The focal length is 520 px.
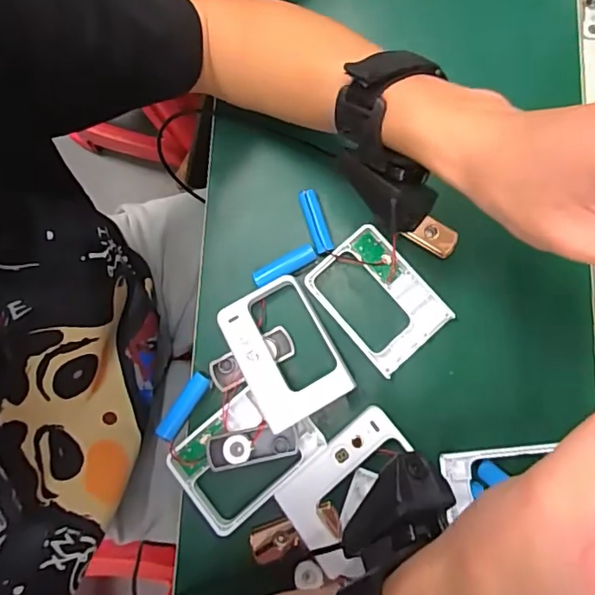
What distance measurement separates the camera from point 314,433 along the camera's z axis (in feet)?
1.265

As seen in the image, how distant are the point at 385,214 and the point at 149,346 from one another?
0.896ft

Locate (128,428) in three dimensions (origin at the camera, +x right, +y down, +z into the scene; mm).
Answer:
(-134, 100, 437)

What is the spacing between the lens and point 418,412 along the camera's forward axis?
15.11 inches

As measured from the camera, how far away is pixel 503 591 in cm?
17.7

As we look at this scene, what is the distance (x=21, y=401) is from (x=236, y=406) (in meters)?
0.140

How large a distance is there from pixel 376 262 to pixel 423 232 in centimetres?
4.2

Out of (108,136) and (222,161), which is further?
(108,136)

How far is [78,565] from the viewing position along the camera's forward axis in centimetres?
33.7

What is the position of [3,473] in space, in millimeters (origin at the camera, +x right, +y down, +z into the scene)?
(-166, 97, 318)

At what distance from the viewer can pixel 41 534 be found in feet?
1.106

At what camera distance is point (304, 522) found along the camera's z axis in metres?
0.369

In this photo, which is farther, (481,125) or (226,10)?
(226,10)

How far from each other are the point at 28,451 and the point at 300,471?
17.5 cm

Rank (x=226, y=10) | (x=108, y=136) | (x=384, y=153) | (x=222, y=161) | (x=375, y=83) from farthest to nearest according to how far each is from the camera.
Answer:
1. (x=108, y=136)
2. (x=222, y=161)
3. (x=226, y=10)
4. (x=384, y=153)
5. (x=375, y=83)

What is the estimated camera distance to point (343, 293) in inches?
15.50

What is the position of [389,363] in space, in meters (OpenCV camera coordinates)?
(0.066, 0.045, 0.382)

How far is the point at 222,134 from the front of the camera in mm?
401

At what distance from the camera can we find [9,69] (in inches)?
9.27

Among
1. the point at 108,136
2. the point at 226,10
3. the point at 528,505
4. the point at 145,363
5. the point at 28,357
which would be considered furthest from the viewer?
the point at 108,136

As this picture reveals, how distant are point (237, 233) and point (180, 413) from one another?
13.9 centimetres

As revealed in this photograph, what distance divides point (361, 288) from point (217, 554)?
217 millimetres

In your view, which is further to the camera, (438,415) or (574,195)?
(438,415)
